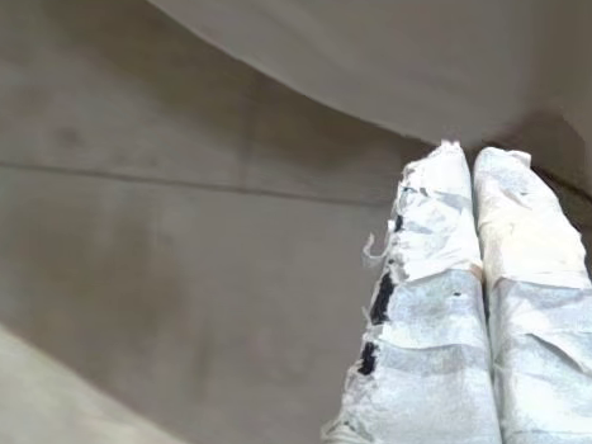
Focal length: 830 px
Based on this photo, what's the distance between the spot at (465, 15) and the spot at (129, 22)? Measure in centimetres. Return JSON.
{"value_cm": 47.6}
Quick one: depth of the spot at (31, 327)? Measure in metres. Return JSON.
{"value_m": 0.720}
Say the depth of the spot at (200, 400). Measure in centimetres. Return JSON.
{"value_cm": 69.2}
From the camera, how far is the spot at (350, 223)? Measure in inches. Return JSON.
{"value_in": 27.2}
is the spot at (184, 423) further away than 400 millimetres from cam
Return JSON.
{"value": true}
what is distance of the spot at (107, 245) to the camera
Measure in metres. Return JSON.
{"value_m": 0.719}
